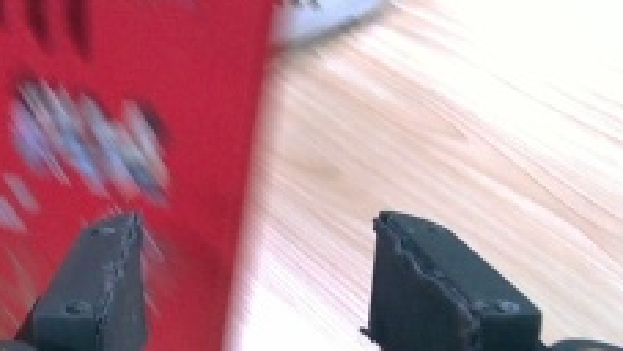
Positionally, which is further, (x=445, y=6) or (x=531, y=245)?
(x=445, y=6)

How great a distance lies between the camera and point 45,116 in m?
0.13

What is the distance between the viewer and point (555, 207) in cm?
27.8

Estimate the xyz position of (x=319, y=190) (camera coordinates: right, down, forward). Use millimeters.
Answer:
(3, 7, 283)

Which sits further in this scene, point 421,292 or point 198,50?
point 198,50

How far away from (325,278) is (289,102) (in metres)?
0.11

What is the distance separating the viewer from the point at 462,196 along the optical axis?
0.28 meters

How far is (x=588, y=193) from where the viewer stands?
28.5 cm

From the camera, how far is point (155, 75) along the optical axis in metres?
0.12

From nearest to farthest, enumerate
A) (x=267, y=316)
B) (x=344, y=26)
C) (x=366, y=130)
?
1. (x=267, y=316)
2. (x=366, y=130)
3. (x=344, y=26)

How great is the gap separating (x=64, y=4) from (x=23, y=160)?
42mm

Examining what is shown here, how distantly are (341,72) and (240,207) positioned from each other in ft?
0.76

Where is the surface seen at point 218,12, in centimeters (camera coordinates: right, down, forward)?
(-1.7, -2.9, 10.9)

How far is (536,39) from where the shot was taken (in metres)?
0.36

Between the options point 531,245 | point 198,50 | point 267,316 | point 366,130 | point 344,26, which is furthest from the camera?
point 344,26

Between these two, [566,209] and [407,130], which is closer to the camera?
[566,209]

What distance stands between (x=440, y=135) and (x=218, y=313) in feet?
0.65

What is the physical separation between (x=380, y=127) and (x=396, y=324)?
22.6cm

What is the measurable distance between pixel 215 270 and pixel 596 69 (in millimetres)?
282

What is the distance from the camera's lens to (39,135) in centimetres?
13.2

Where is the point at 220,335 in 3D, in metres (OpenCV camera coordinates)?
(-0.022, 0.039, 0.141)

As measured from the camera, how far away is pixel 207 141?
0.12 m

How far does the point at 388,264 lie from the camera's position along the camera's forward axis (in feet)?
0.32
